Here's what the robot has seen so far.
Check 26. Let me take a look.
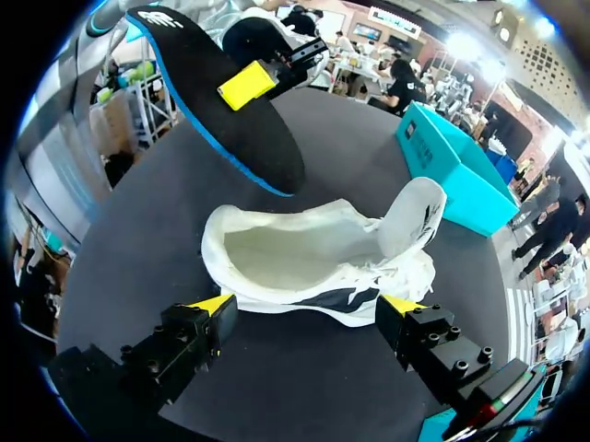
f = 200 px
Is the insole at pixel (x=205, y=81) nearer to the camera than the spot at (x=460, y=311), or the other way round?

I'd say the insole at pixel (x=205, y=81).

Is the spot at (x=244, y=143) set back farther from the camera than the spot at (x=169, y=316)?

yes

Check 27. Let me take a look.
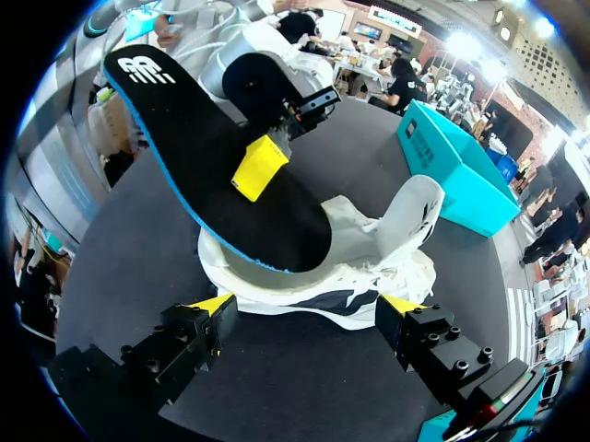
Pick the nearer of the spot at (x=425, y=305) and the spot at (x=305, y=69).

the spot at (x=305, y=69)

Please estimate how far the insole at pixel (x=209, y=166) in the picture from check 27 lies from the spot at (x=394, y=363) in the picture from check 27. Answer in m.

Just about 0.29 metres.

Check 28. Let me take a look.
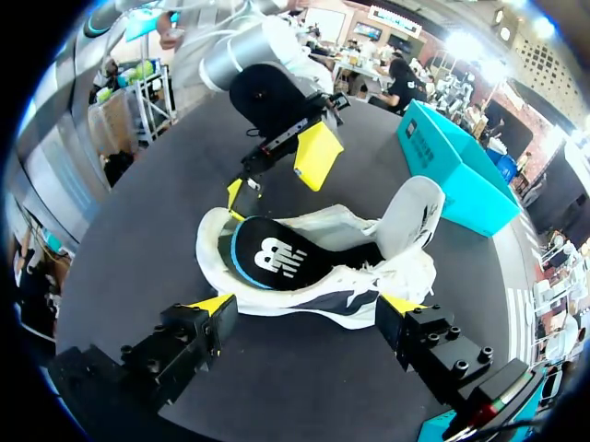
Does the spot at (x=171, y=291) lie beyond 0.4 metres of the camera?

no

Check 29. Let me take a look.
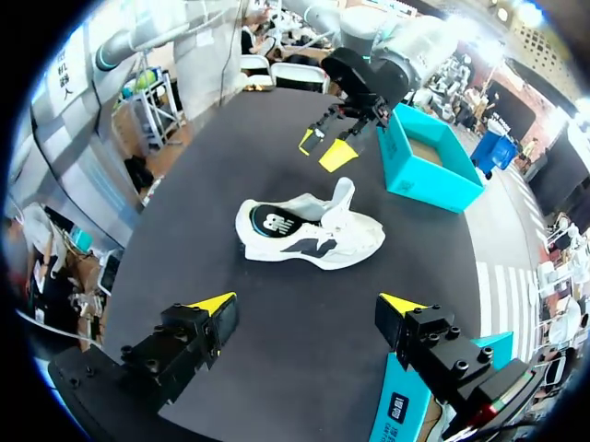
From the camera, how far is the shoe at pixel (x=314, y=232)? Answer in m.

The depth is 0.30 metres.

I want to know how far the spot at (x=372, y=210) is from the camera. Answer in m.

Somewhere near 0.47 metres.

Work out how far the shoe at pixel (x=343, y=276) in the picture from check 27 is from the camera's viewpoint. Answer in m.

It's roughly 0.14 metres from the lens.

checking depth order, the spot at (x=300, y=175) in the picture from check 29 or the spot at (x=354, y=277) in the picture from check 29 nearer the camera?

The spot at (x=354, y=277) in the picture from check 29 is closer to the camera.

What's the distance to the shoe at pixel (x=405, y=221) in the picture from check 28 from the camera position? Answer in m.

That's 0.14 metres.

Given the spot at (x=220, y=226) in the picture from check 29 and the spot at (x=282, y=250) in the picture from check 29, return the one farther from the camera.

The spot at (x=220, y=226) in the picture from check 29 sits farther back.

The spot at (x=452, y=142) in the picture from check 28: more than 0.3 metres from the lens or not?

yes

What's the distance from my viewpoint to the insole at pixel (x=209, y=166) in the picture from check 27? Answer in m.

I'd say 0.10 metres.

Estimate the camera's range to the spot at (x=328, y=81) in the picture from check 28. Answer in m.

The spot at (x=328, y=81) in the picture from check 28 sits about 0.23 metres away.

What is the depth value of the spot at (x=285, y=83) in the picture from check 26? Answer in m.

Maybe 0.16 metres.

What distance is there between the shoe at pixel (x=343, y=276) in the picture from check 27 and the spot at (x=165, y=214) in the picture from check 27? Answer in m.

I'd say 0.28 metres.

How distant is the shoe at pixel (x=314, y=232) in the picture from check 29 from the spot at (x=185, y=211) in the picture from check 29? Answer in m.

Around 0.32 metres, point to point.

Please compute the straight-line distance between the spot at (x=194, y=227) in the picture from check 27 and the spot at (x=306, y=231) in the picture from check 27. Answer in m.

Just about 0.18 metres.

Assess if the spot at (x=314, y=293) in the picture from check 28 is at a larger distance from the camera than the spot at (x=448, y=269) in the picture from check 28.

no

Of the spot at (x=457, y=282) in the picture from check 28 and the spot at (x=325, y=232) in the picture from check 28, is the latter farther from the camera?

no

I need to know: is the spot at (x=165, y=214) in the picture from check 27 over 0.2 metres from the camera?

yes

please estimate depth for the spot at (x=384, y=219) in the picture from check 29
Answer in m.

Maybe 0.46 metres.

